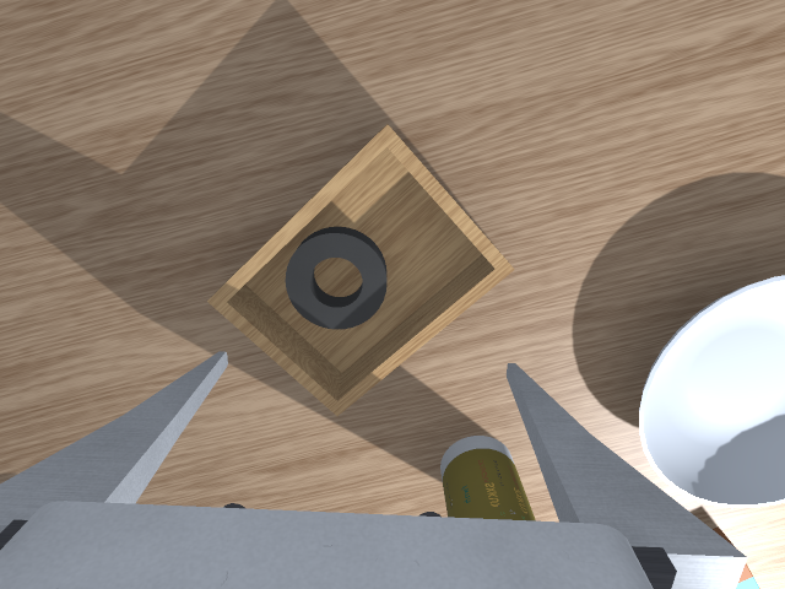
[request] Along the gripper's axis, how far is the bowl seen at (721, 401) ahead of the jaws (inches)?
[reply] Around 6.1 in to go.
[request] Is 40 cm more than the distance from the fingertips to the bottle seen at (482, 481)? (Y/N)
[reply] Y
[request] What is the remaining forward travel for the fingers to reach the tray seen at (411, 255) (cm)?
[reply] Approximately 14.9 cm.
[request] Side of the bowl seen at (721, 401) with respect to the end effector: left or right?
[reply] right
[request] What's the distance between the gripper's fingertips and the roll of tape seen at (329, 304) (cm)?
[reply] About 13.8 cm straight-line.
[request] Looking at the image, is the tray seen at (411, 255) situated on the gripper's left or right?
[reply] I'm going with right.
